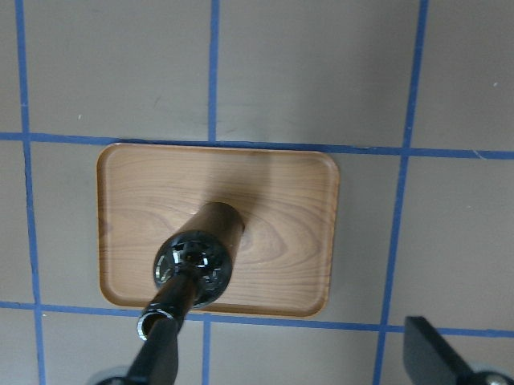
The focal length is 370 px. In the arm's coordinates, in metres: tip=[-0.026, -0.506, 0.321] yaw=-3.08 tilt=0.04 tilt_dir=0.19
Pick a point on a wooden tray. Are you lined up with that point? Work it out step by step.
Wooden tray: pixel (154, 186)
Going straight down, the gripper lands at: (281, 207)
Error right in the image ≈ -0.167 m
Error up in the image ≈ 0.030 m
Image right, in the arm's axes = (cos(yaw), sin(yaw)) = (cos(-3.08), sin(-3.08)) = (-0.998, -0.062)
Image up, in the arm's axes = (-sin(yaw), cos(yaw)) = (0.062, -0.998)
Move = error right · image right + error up · image up = -0.167 · (-0.998, -0.062) + 0.030 · (0.062, -0.998) = (0.169, -0.020) m
New position = tip + move = (-0.026, -0.506) + (0.169, -0.020) = (0.143, -0.526) m
Distance to move = √(0.169² + (-0.020)²) = 0.170 m
Lined up (within 0.02 m)? 0.170 ≥ 0.02, so no
